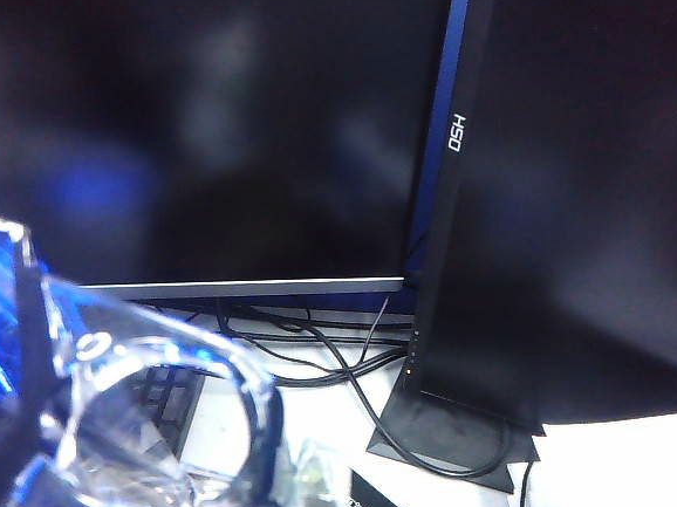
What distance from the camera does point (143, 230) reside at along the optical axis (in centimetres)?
44.2

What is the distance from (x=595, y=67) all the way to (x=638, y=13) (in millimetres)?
36

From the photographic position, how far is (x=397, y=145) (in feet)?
1.433

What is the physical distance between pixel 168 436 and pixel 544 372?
0.339m

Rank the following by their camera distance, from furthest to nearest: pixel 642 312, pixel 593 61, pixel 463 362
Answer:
pixel 463 362, pixel 642 312, pixel 593 61

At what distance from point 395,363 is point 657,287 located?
0.292 m

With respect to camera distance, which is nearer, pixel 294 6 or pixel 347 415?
pixel 294 6

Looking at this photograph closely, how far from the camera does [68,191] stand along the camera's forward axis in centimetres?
41.3

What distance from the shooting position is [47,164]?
399mm

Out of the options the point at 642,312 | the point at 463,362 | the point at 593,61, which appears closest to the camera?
the point at 593,61

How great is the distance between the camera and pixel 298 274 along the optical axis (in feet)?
1.614

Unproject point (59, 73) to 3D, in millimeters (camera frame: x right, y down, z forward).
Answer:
(-193, -124, 366)

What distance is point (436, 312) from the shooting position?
478 mm

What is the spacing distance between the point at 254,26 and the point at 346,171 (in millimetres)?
132

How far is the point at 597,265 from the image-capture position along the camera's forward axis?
1.343 ft

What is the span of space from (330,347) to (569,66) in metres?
0.385

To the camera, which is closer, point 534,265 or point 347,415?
point 534,265

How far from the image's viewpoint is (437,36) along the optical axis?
0.394m

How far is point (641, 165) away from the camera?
0.362m

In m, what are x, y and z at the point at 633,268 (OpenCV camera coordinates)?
(0.221, 0.011, 0.404)

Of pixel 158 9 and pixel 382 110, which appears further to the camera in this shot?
pixel 382 110

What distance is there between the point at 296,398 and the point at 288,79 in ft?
1.087

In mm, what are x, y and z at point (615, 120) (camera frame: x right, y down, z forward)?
(181, -87, 350)
